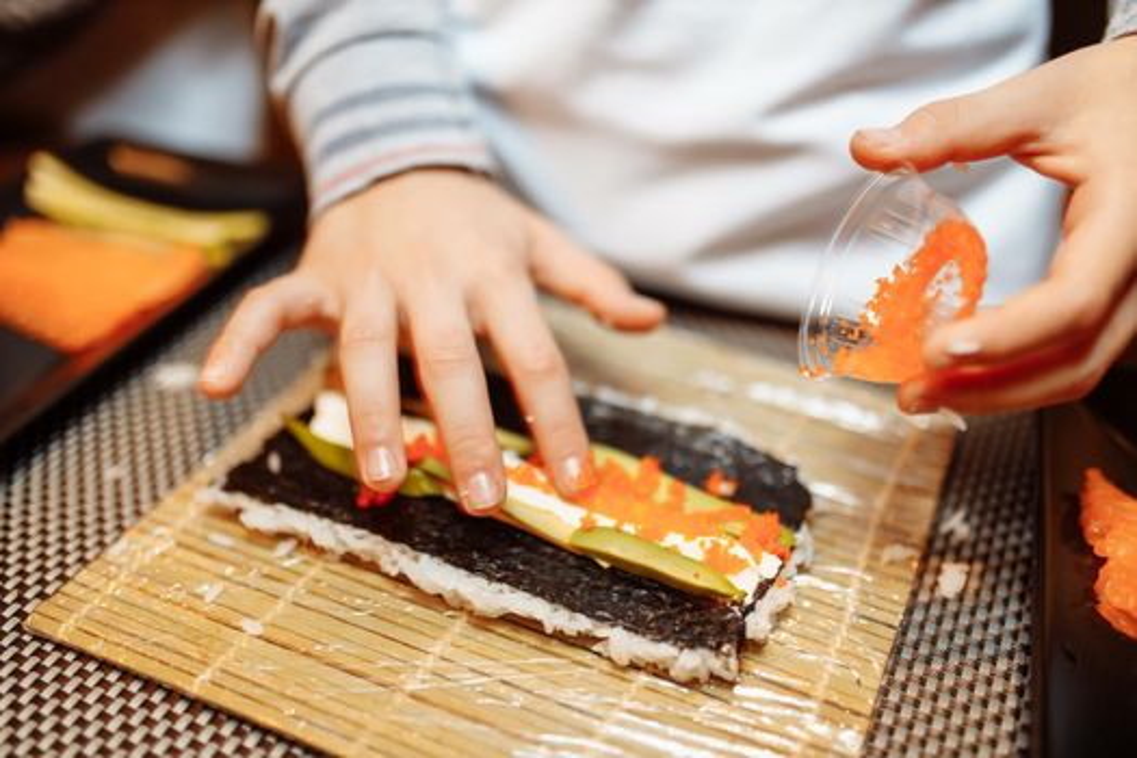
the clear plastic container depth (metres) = 0.455
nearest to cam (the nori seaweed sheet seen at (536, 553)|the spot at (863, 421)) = nori seaweed sheet seen at (536, 553)
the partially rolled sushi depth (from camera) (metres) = 0.471
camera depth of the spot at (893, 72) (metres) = 0.559
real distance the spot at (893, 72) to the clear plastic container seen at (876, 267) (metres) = 0.132
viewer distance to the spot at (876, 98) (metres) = 0.560
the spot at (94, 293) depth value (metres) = 0.576
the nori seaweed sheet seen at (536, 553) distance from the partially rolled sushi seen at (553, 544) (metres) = 0.006
